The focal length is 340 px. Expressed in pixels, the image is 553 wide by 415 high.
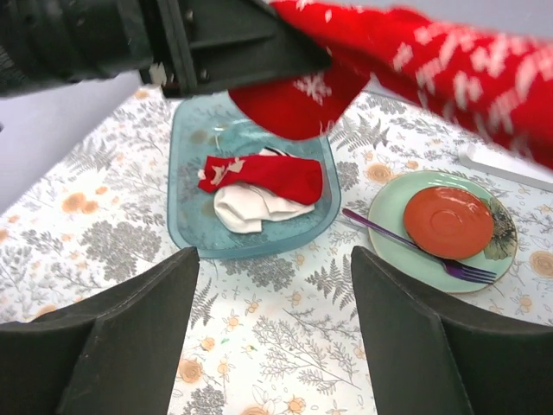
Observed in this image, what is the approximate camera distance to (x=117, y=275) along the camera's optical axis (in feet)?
1.765

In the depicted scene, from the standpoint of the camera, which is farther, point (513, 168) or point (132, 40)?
point (513, 168)

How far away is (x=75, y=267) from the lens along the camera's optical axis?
558mm

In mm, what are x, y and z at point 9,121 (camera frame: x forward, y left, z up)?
(634, 506, 170)

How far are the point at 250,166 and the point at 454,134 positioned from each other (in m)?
0.362

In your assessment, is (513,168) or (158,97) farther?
(158,97)

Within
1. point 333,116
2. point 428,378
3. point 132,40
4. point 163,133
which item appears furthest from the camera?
point 163,133

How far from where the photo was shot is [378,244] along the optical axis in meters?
0.484

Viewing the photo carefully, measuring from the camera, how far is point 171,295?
112mm

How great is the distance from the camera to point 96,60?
0.184m

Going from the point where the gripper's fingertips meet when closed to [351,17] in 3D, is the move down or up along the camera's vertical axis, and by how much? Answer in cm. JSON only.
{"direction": "up", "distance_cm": 11.0}

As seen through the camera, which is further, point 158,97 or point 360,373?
point 158,97

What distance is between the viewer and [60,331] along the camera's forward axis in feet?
0.186

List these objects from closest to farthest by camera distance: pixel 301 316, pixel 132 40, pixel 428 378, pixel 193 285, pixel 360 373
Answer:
pixel 428 378 < pixel 193 285 < pixel 132 40 < pixel 360 373 < pixel 301 316

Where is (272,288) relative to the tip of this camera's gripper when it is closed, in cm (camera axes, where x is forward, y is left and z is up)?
(34.1, 0.5, -9.2)

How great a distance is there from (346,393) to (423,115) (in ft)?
1.614

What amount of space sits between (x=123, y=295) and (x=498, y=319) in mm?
90

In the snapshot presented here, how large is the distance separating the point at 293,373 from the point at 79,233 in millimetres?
438

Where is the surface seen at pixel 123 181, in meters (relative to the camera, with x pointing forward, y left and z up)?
(0.647, 0.293, 0.058)

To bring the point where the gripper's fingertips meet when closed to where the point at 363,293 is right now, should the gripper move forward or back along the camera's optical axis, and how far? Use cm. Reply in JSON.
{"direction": "back", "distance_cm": 2.1}

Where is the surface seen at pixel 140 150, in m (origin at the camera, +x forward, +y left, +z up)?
(0.688, 0.277, 0.125)

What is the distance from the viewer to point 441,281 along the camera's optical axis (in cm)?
44.7

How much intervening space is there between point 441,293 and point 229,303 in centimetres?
42.5

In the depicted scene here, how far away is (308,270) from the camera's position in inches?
19.58

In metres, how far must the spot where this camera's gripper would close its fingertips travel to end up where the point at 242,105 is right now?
0.105

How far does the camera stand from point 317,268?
0.497 m

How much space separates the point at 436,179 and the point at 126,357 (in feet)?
1.754
